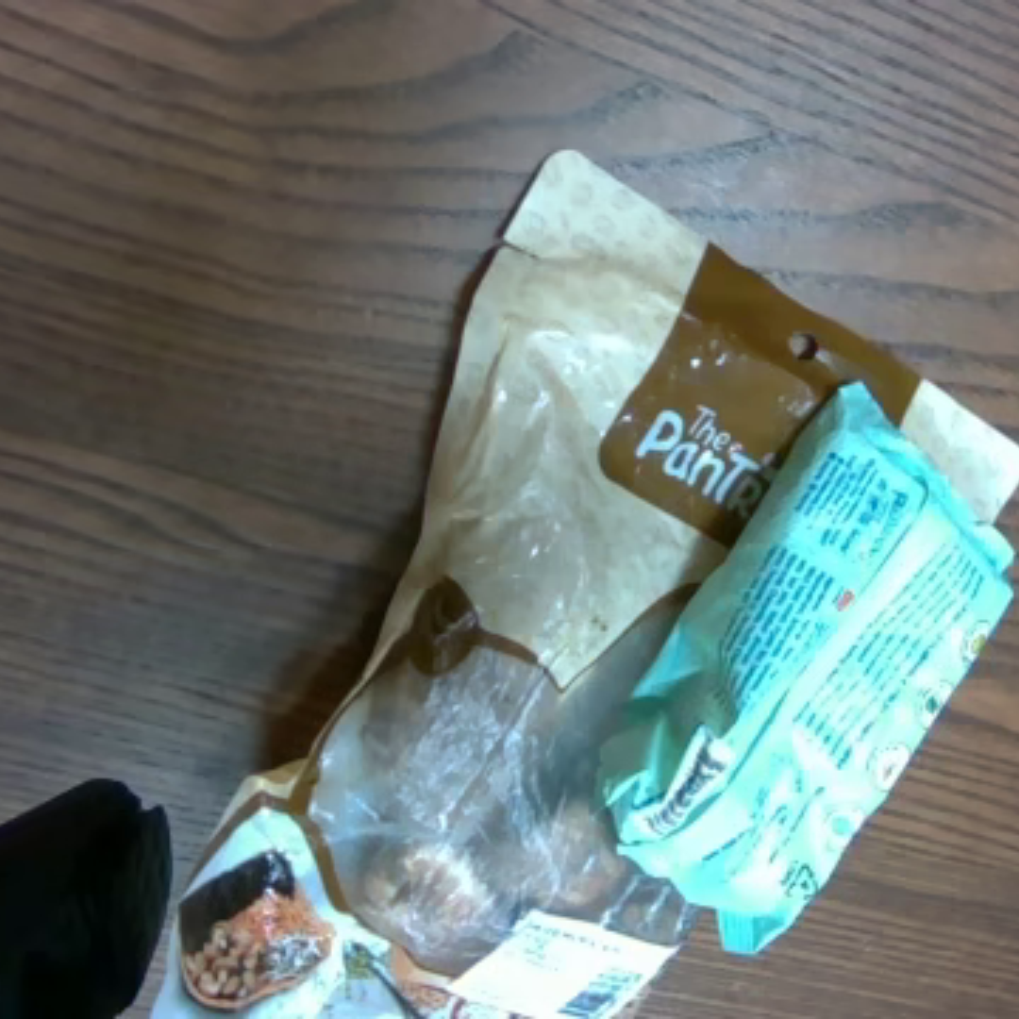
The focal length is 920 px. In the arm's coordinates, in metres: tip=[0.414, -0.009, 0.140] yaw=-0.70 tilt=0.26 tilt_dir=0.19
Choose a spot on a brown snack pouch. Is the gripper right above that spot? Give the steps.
Brown snack pouch: at (649, 369)
Going straight down, the gripper lands at: (501, 531)
Offset right in the picture ~ 0.035 m
Offset up in the picture ~ 0.035 m
Picture right, in the arm's axes = (cos(yaw), sin(yaw)) = (cos(-0.70), sin(-0.70)) = (0.765, -0.644)
Picture up, in the arm's axes = (-sin(yaw), cos(yaw)) = (0.644, 0.765)
Move = offset right * picture right + offset up * picture up = 0.035 * (0.765, -0.644) + 0.035 * (0.644, 0.765) = (0.049, 0.004) m
New position = tip + move = (0.414, -0.009) + (0.049, 0.004) = (0.463, -0.005) m
Length of the move = sqrt(0.049**2 + 0.004**2) = 0.049 m
Lined up (within 0.02 m)? 0.049 >= 0.02, so no
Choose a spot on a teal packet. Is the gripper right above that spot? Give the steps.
Teal packet: at (825, 641)
Going straight down, the gripper lands at: (501, 531)
Offset right in the picture ~ 0.074 m
Offset up in the picture ~ -0.027 m
Picture right, in the arm's axes = (cos(yaw), sin(yaw)) = (cos(-0.70), sin(-0.70)) = (0.765, -0.644)
Picture up, in the arm's axes = (-sin(yaw), cos(yaw)) = (0.644, 0.765)
Move = offset right * picture right + offset up * picture up = 0.074 * (0.765, -0.644) + (-0.027) * (0.644, 0.765) = (0.039, -0.068) m
New position = tip + move = (0.414, -0.009) + (0.039, -0.068) = (0.453, -0.077) m
Length of the move = sqrt(0.039**2 + (-0.068)**2) = 0.078 m
Lined up (within 0.02 m)? 0.078 >= 0.02, so no
